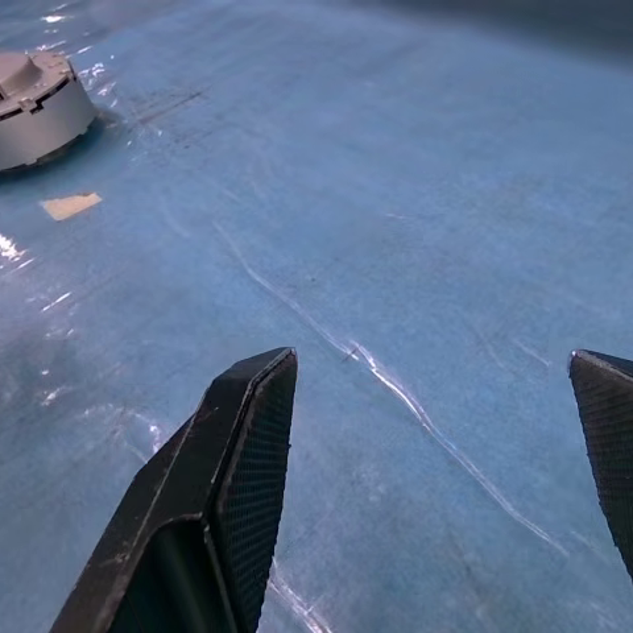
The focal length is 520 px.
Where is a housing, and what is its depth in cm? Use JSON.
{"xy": [17, 127], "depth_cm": 29.3}
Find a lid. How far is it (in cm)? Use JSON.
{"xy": [9, 78], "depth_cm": 29.3}
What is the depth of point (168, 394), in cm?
18.5
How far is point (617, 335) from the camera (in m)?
0.177
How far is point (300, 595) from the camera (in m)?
0.139
